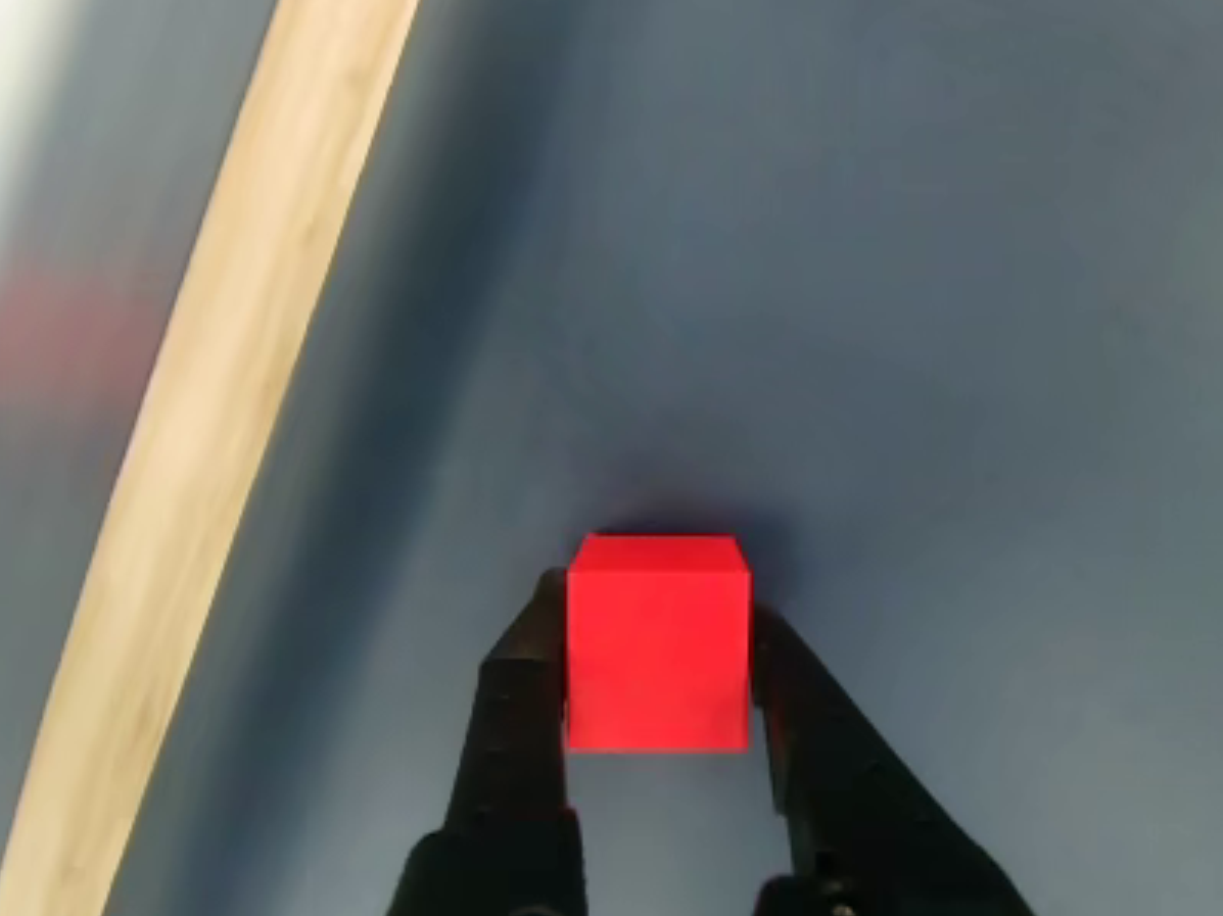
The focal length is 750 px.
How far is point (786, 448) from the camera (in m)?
0.151
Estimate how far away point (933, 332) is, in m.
0.146
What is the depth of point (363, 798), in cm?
16.9
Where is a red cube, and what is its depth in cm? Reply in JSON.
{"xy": [660, 605], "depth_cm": 12.4}
